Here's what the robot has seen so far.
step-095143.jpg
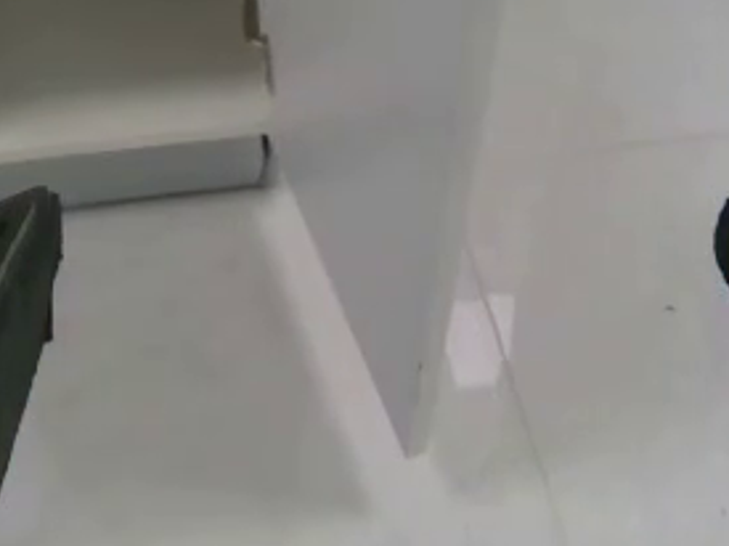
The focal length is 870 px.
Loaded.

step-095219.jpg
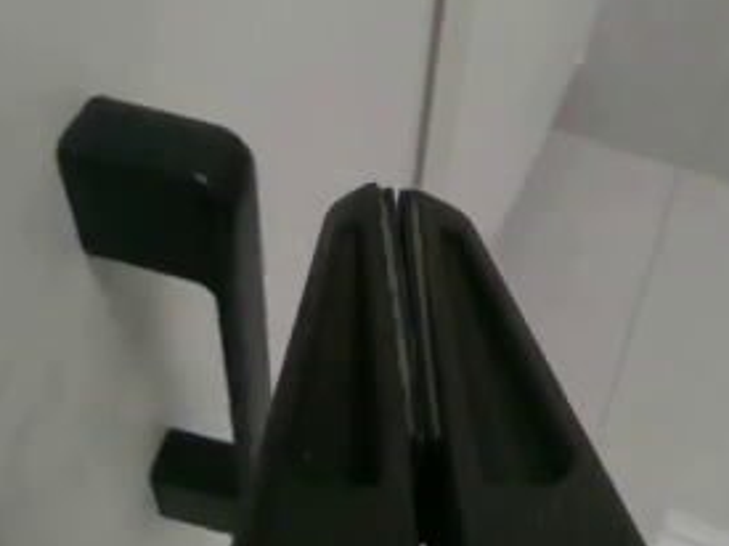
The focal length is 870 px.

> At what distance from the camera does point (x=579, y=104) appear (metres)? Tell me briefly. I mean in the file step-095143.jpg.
Point (x=579, y=104) sits about 1.137 m away.
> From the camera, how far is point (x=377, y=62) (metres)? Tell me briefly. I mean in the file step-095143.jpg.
The depth is 0.537 m.
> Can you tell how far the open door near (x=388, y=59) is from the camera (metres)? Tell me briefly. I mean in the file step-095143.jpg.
About 0.515 m.
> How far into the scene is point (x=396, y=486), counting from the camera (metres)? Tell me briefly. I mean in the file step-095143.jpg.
It's 0.799 m away.
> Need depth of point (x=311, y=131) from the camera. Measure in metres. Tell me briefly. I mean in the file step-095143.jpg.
Point (x=311, y=131) sits about 0.748 m away.
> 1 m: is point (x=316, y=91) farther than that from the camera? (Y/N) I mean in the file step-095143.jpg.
N.
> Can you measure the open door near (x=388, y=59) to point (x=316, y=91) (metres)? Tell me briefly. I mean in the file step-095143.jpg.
Best guess: 0.195 m.
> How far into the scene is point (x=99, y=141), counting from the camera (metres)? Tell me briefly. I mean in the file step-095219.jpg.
Its depth is about 0.104 m.
